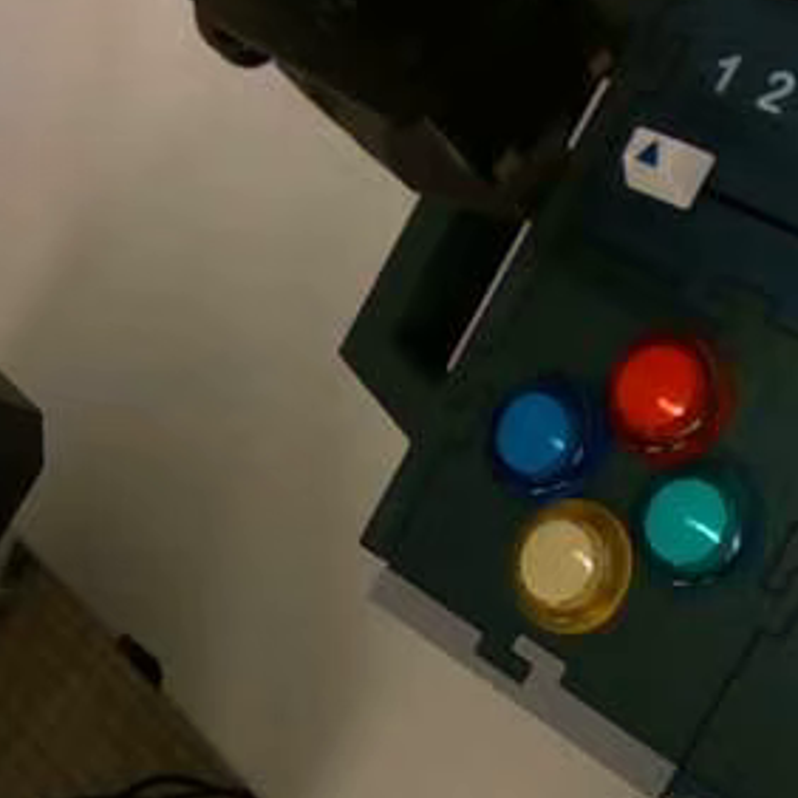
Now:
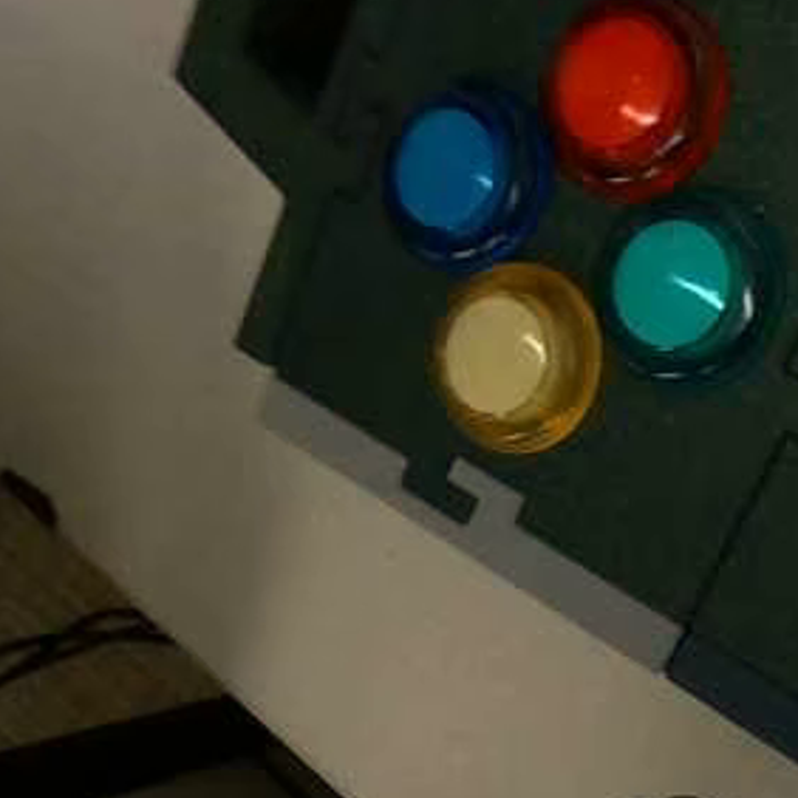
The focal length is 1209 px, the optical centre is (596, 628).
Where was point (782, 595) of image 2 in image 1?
[750, 745]
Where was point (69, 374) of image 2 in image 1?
[192, 563]
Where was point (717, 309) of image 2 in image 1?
[715, 541]
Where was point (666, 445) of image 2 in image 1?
[674, 633]
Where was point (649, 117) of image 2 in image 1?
[678, 410]
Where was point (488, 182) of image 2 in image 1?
[561, 444]
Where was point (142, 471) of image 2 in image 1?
[243, 644]
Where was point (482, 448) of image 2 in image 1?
[539, 628]
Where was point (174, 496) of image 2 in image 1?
[267, 666]
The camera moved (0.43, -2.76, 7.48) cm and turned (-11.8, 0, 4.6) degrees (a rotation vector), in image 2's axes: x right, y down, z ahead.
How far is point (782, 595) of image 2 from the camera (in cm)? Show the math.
Match in image 1: (750, 745)
Lens distortion: small
Without the rotation = (750, 745) rotated by (11.8, 0, -4.6) degrees = (749, 483)
Parallax in y = 483 - 595 = -112 px
Pixels from centre = 483 - 628 = -145 px
Depth = (focal length * move down - pixels from centre * move ahead) / parallax = (1209 * (-2.76) - (-145) * 7.48) / (-112) = (-3336.84 - (-1084.6)) / (-112) = -2252.24 / (-112) = 20.1 cm
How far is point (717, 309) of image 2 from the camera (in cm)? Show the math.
Match in image 1: (715, 541)
Lens distortion: small
Without the rotation = (715, 541) rotated by (11.8, 0, -4.6) degrees = (702, 274)
Parallax in y = 274 - 309 = -35 px
Pixels from centre = 274 - 628 = -354 px
Depth = (focal length * move down - pixels from centre * move ahead) / parallax = (1209 * (-2.76) - (-354) * 7.48) / (-35) = (-3336.84 - (-2647.92)) / (-35) = -688.92 / (-35) = 19.7 cm
